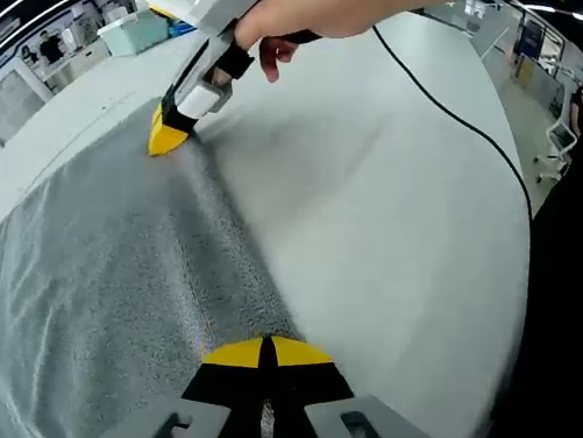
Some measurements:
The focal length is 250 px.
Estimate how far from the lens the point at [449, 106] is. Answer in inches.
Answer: About 9.9 inches.
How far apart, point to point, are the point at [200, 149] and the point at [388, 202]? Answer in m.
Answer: About 0.156 metres.
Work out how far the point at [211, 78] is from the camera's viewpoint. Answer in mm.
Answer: About 148 millimetres.
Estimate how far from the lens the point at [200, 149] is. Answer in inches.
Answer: About 7.7 inches.
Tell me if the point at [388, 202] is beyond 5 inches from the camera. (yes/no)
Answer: Yes.
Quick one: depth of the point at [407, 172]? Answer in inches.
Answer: About 7.1 inches.
